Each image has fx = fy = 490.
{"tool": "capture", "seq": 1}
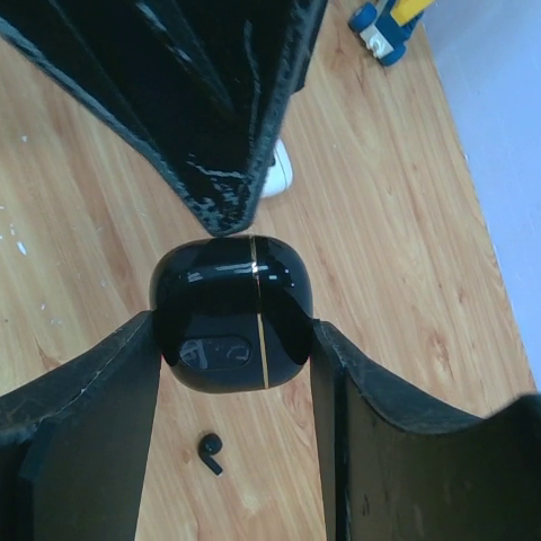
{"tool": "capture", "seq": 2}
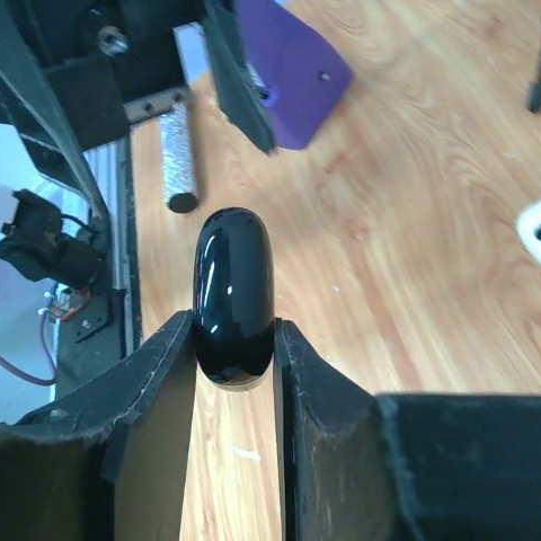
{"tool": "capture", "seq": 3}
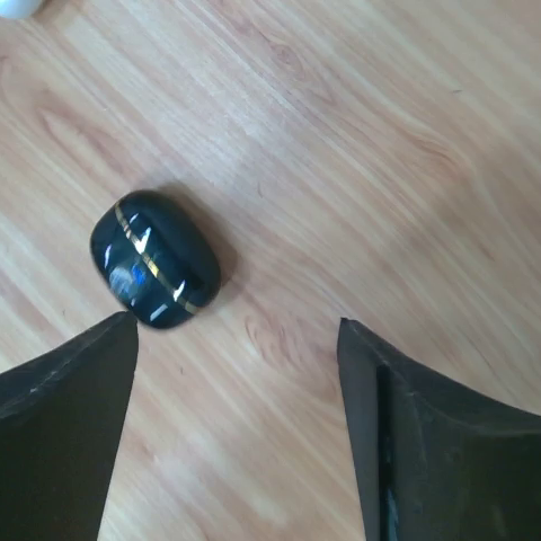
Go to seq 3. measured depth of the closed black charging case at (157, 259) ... 0.178 metres
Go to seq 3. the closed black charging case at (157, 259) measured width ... 0.042 metres
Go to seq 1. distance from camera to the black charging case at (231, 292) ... 0.123 metres
